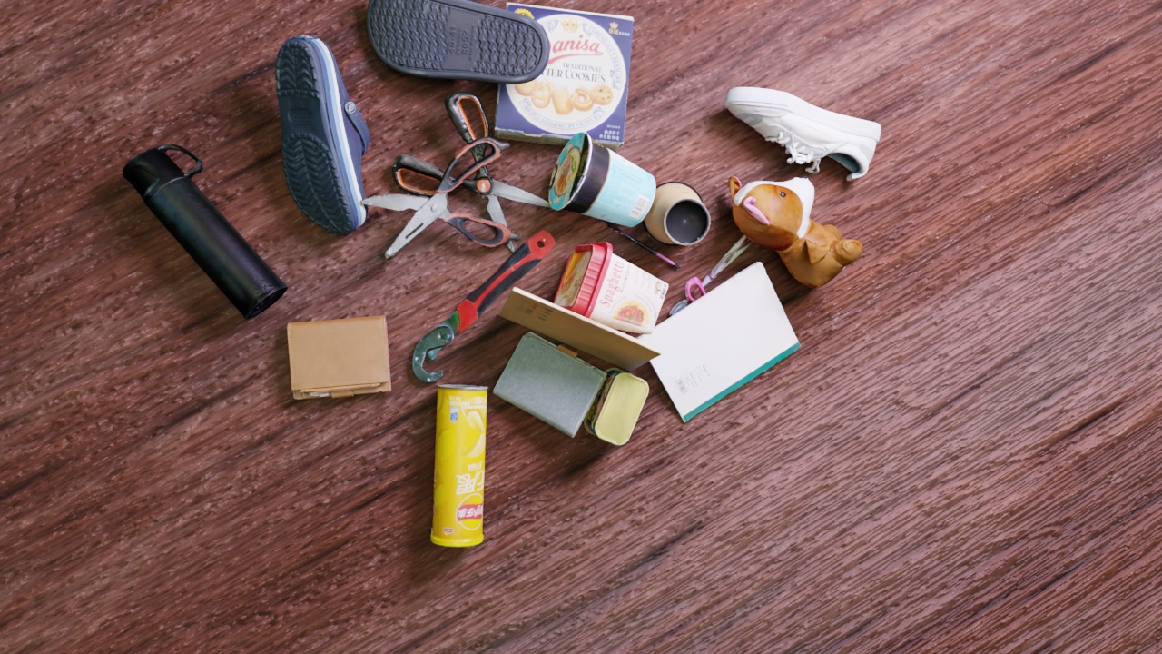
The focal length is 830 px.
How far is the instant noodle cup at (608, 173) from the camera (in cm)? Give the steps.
Edge pixels: (554, 166), (653, 199)
Physical span across the line of sight ≈ 14.3 cm
Span in pixels = √((653 − 554)² + (199 − 166)²) = 104 px
Depth = focal length × physical span ÷ span in pixels = 830 × 14.3 ÷ 104 = 114.1 cm
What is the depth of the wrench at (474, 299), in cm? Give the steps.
Edge pixels: (541, 230), (414, 377)
Physical span across the line of sight ≈ 27.1 cm
Span in pixels = √((541 − 414)² + (377 − 230)²) = 194 px
Depth = focal length × physical span ÷ span in pixels = 830 × 27.1 ÷ 194 = 115.9 cm
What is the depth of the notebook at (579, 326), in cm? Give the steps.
Edge pixels: (505, 301), (648, 362)
Physical span across the line of sight ≈ 20.9 cm
Span in pixels = √((648 − 505)² + (362 − 301)²) = 155 px
Depth = focal length × physical span ÷ span in pixels = 830 × 20.9 ÷ 155 = 111.9 cm
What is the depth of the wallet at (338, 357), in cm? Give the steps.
Edge pixels: (288, 357), (389, 357)
Physical span across the line of sight ≈ 13.7 cm
Span in pixels = 389 − 288 = 101 px
Depth = focal length × physical span ÷ span in pixels = 830 × 13.7 ÷ 101 = 112.6 cm
